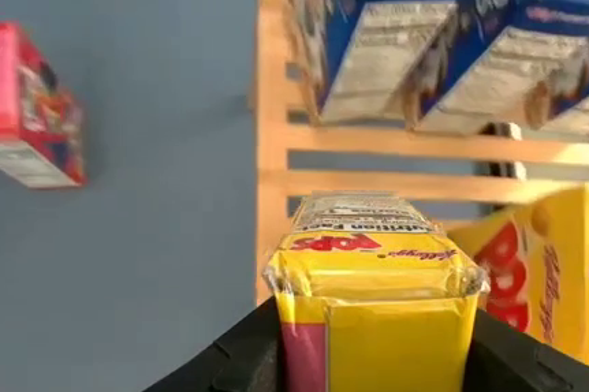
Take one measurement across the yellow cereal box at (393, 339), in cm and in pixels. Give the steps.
True span ≈ 3.2 cm
Edges: (283, 339), (469, 339)
Apparent span = 469 − 283 = 186 px
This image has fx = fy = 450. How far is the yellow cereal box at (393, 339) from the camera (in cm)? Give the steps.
Distance = focal length × true span ÷ apparent span = 450 × 3.2 ÷ 186 = 7.7 cm
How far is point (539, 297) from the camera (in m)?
0.154
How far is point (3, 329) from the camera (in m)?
0.349
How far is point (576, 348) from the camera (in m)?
0.134
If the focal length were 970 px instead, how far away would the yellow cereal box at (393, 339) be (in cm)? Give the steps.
Distance = focal length × true span ÷ apparent span = 970 × 3.2 ÷ 186 = 16.7 cm
